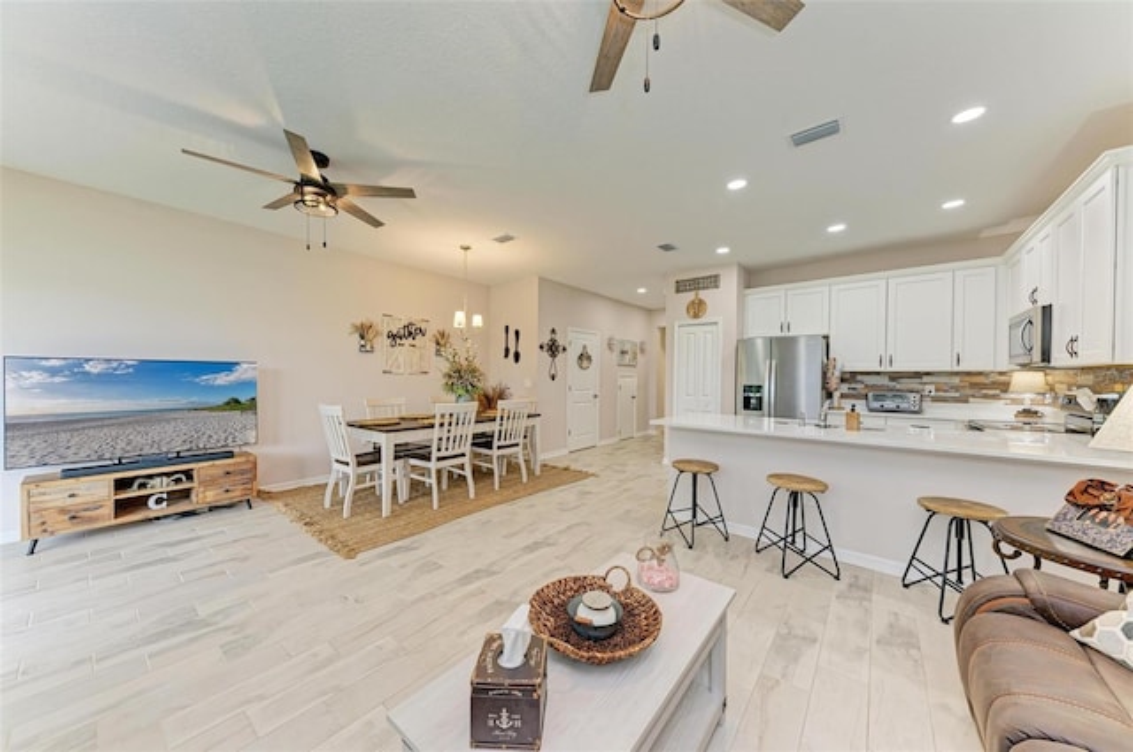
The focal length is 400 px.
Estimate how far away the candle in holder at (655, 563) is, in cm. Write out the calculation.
Edges: (659, 540), (659, 593)
Real span ≈ 20.0 cm
Span in the image = 593 − 540 = 53 px
Distance from the camera = focal length × real span ÷ span in the image = 400 × 20.0 ÷ 53 = 150.9 cm
